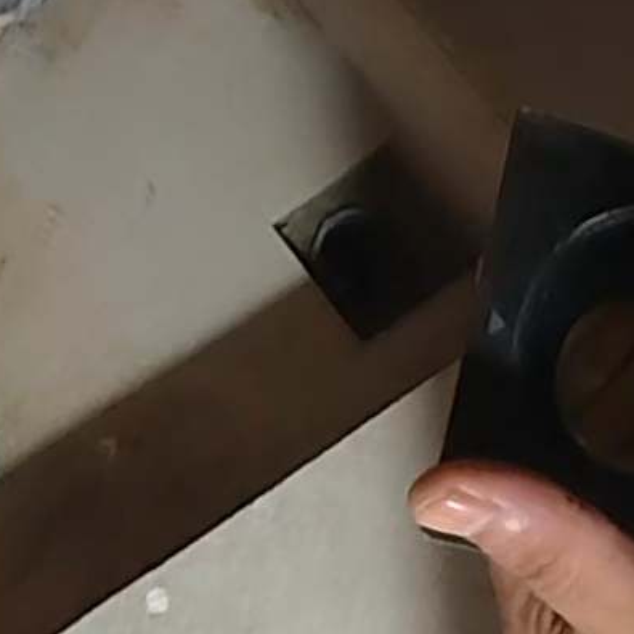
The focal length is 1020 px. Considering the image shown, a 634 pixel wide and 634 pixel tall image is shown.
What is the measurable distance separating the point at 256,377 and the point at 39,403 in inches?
5.24

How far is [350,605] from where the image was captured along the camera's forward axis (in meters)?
0.46

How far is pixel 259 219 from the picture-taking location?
2.178 ft

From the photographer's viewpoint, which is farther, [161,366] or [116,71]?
[116,71]

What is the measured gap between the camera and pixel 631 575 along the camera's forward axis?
189mm

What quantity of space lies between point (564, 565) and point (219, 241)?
1.601 ft

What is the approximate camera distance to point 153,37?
2.289 feet

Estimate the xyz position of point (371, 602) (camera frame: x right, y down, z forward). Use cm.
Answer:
(2.5, 13.2, 46.0)

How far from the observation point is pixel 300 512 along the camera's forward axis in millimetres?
472

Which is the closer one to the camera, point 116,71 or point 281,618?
point 281,618

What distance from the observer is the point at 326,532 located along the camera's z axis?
46.8 centimetres

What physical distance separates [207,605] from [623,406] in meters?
0.27

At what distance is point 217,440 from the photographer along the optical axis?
61.3cm

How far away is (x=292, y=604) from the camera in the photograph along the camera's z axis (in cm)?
46.0

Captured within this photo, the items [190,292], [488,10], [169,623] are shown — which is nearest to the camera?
[169,623]

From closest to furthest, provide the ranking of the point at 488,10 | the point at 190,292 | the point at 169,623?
the point at 169,623 → the point at 488,10 → the point at 190,292

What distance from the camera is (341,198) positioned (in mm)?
682

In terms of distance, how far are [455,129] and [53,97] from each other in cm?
26.9

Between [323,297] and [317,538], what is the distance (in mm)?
211

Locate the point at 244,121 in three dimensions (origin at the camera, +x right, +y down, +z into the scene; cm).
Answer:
(-4.8, -12.8, 68.4)

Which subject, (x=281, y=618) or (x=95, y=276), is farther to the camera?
(x=95, y=276)

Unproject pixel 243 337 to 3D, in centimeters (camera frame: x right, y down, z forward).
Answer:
(-4.6, 1.3, 63.0)
